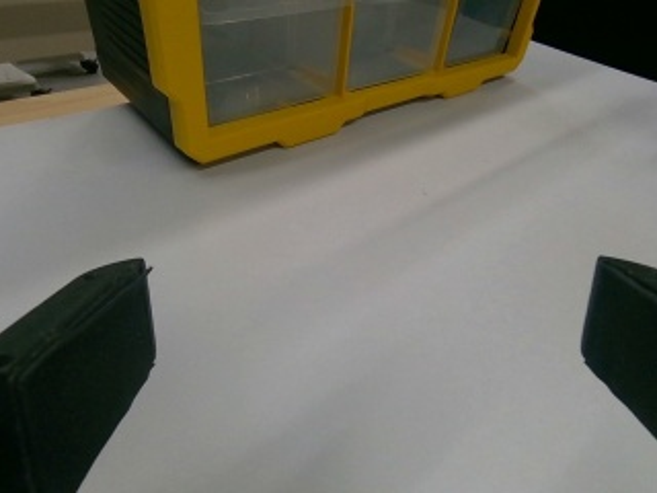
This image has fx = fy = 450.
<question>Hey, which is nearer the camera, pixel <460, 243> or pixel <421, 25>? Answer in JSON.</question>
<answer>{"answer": "pixel <460, 243>"}</answer>
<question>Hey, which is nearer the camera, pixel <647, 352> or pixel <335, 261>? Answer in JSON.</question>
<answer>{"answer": "pixel <647, 352>"}</answer>
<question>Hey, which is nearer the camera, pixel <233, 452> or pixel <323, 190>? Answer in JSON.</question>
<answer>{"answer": "pixel <233, 452>"}</answer>
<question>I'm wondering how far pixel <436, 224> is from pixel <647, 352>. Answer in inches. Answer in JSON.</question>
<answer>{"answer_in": 8.0}</answer>
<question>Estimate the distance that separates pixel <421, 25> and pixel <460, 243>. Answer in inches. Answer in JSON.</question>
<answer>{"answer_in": 8.4}</answer>
